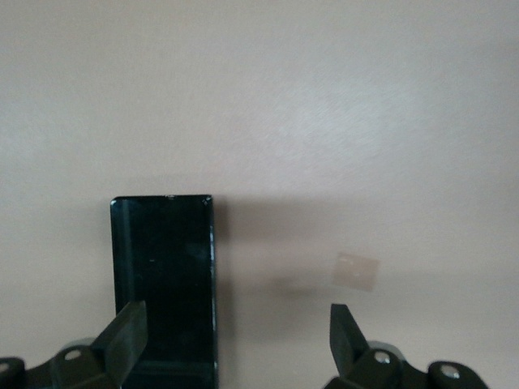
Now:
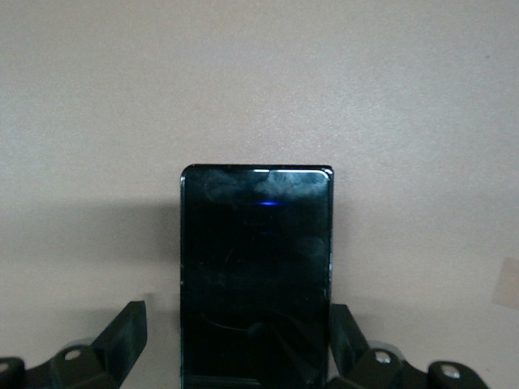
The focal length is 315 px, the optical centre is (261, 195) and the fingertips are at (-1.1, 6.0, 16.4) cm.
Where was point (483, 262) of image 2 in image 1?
[324, 255]
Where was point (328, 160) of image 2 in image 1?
[211, 187]
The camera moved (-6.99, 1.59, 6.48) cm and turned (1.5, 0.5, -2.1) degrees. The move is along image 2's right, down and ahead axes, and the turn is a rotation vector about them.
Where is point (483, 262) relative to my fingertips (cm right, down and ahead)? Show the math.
In image 1: (324, 255)
Lens distortion: small
Without the rotation = (324, 255) rotated by (-1.5, -0.5, 2.1) degrees = (319, 266)
Shift in x = 319 - 483 = -164 px
Pixels from centre = 319 - 261 = 58 px
Depth = (focal length * move right - pixels from centre * move ahead) / shift = (315 * (-6.99) - 58 * 6.48) / (-164) = (-2201.85 - 375.84) / (-164) = -2577.69 / (-164) = 15.7 cm
Right of the camera = (x - centre x) * depth / focal length = (483 - 261) * 15.7 / 315 = 11.1 cm
Down from the camera = (y - centre y) * depth / focal length = (262 - 195) * 15.7 / 315 = 3.3 cm
From the fingertips = (right, down, depth) - fingertips = (11.1, 3.3, 15.7) - (-1.1, 6.0, 16.4) = (12.2, -2.7, -0.7) cm
If I closed now, would that point be between the fingertips? no
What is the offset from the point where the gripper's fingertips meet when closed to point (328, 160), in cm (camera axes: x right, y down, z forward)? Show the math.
In image 1: (211, 187)
Lens distortion: small
Without the rotation = (211, 187) rotated by (-1.5, -0.5, 2.1) degrees = (208, 193)
Shift in x = 208 - 328 = -120 px
Pixels from centre = 208 - 261 = -53 px
Depth = (focal length * move right - pixels from centre * move ahead) / shift = (315 * (-6.99) - (-53) * 6.48) / (-120) = (-2201.85 - (-343.44)) / (-120) = -1858.41 / (-120) = 15.5 cm
Right of the camera = (x - centre x) * depth / focal length = (328 - 261) * 15.5 / 315 = 3.3 cm
Down from the camera = (y - centre y) * depth / focal length = (160 - 195) * 15.5 / 315 = -1.7 cm
From the fingertips = (right, down, depth) - fingertips = (3.3, -1.7, 15.5) - (-1.1, 6.0, 16.4) = (4.4, -7.7, -0.9) cm
If I closed now, would that point be between the fingertips? no
